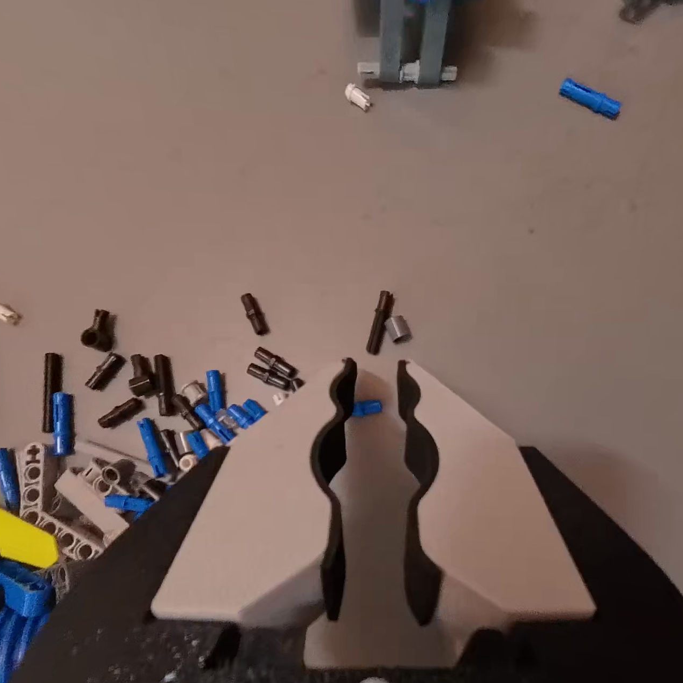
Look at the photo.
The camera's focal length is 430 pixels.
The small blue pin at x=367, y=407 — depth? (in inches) 6.2
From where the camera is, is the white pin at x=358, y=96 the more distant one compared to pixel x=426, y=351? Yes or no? yes
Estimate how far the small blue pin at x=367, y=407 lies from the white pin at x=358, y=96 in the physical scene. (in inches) 4.9
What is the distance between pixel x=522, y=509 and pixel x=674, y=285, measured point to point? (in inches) 5.3
